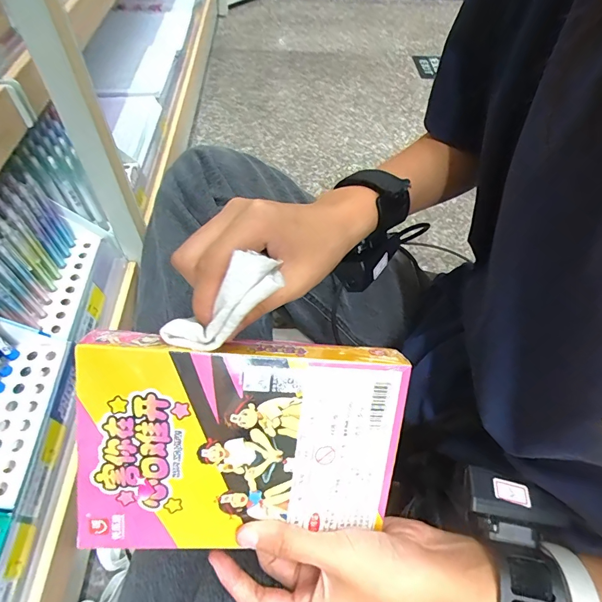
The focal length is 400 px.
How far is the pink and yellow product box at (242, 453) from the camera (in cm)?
24.6
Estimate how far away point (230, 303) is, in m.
0.206
